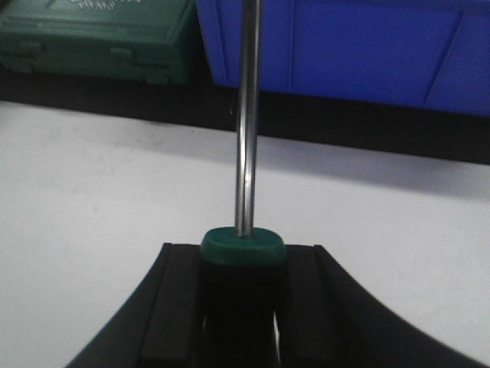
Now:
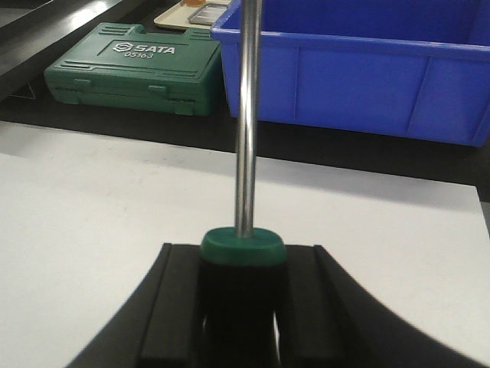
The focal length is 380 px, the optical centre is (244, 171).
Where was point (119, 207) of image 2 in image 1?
[86, 206]
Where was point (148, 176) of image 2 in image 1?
[119, 163]
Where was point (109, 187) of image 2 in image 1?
[74, 179]
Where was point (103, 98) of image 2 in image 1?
[59, 65]
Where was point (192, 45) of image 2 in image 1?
out of view
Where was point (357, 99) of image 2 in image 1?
[368, 64]
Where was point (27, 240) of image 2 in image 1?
out of view
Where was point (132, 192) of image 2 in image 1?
[101, 186]
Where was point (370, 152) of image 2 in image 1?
[381, 127]
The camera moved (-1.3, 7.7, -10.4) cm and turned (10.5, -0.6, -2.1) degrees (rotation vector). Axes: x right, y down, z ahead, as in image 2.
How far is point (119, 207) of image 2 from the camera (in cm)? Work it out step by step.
In image 1: (86, 206)
Lens distortion: small
Without the rotation = (86, 206) rotated by (-10.5, 0.6, 2.1) degrees = (83, 272)
Parallax in y = 272 - 207 = 65 px
Pixels from centre = 272 - 171 = 101 px
Depth = (focal length * move down - pixels from centre * move ahead) / parallax = (380 * 7.7 - 101 * (-10.4)) / 65 = (2926 - (-1050.4)) / 65 = 3976.4 / 65 = 61.2 cm
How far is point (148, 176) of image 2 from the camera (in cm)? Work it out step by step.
In image 1: (119, 163)
Lens distortion: small
Without the rotation = (119, 163) rotated by (-10.5, 0.6, 2.1) degrees = (121, 228)
Parallax in y = 228 - 176 = 52 px
Pixels from centre = 228 - 171 = 57 px
Depth = (focal length * move down - pixels from centre * move ahead) / parallax = (380 * 7.7 - 57 * (-10.4)) / 52 = (2926 - (-592.8)) / 52 = 3518.8 / 52 = 67.7 cm
